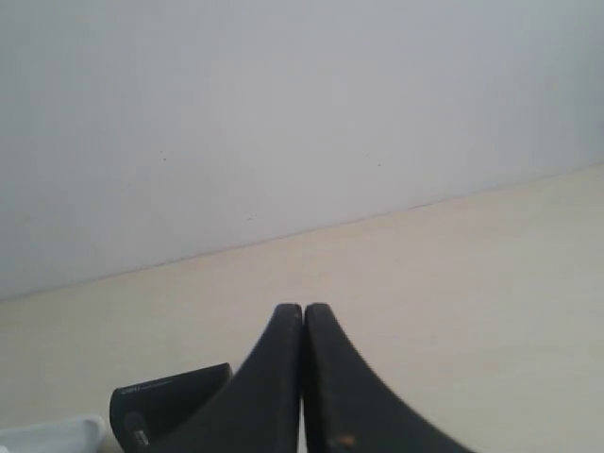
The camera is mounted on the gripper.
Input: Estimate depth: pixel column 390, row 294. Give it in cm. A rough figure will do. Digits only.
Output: 52
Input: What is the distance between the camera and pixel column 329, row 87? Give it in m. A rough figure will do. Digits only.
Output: 0.63
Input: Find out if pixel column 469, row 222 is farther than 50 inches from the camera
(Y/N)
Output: N
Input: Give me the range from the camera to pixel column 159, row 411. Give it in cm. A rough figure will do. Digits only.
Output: 34
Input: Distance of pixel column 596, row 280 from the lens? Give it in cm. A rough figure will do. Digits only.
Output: 46
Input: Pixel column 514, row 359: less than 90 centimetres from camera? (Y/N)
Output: Y
